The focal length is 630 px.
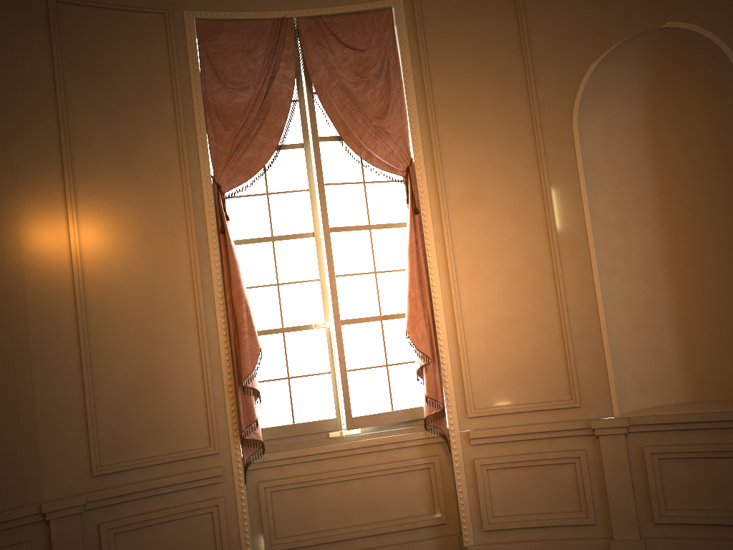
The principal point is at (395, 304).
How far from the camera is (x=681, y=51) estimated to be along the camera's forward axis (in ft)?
12.7

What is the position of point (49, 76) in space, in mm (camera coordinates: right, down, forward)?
(-2010, -1321, 3679)

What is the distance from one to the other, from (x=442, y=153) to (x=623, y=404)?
1955mm

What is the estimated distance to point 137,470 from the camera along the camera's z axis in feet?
12.0

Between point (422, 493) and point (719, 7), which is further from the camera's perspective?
point (422, 493)

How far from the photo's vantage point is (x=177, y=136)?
397 cm

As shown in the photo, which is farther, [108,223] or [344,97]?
[344,97]

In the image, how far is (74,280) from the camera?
3.60 m

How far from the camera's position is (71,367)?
356cm

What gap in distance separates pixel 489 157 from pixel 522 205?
0.39 metres

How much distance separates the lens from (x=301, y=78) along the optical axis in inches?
172

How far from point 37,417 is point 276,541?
1.64 metres

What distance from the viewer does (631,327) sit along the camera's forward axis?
4070mm

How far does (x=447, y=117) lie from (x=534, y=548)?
9.16 ft

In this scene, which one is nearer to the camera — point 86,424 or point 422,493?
point 86,424

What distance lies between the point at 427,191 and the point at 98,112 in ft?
6.75

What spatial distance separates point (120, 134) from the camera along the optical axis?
384cm

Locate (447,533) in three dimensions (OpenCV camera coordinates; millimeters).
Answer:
(349, 1544, 4271)

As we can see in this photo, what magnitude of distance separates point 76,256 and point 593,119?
3261 millimetres

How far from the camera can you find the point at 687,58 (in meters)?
3.87

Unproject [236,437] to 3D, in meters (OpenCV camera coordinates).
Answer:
(-0.98, 0.82, 3.90)
